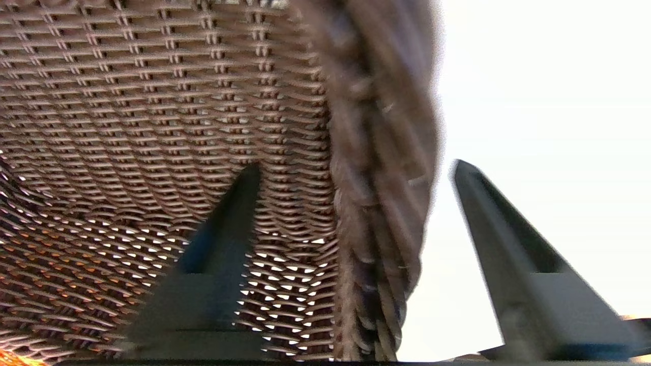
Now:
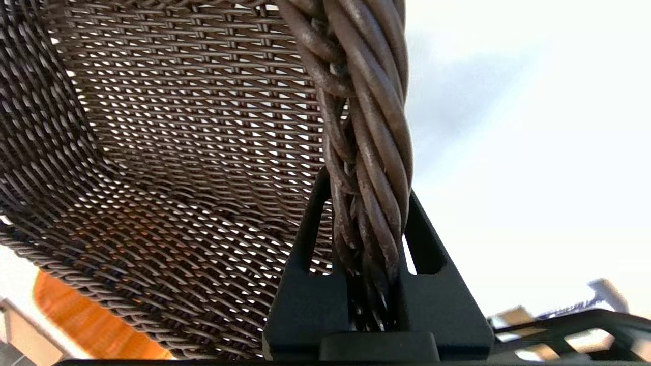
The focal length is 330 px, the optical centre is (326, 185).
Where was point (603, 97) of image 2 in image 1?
out of view
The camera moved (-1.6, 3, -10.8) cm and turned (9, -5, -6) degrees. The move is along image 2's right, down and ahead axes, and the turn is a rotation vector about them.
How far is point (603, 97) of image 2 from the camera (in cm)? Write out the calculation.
Match in image 1: out of view, so can't triangulate
Estimated depth: about 22.8 cm
